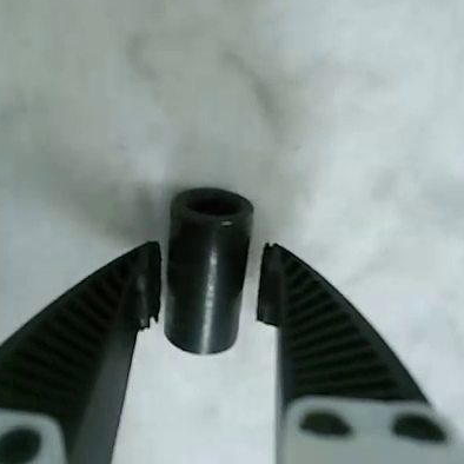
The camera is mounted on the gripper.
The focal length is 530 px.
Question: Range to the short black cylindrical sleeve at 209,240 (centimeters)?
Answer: 12.5

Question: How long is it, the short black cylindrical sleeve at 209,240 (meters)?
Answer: 0.044

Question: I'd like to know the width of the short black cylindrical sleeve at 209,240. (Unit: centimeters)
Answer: 2.0

